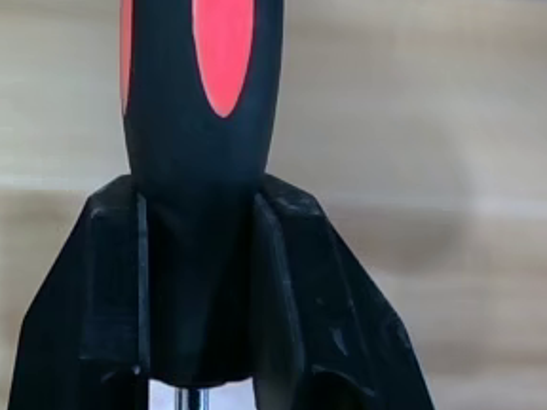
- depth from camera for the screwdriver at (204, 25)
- Around 11.1cm
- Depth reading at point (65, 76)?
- Around 25.4cm
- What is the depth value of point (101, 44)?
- Around 26.2cm
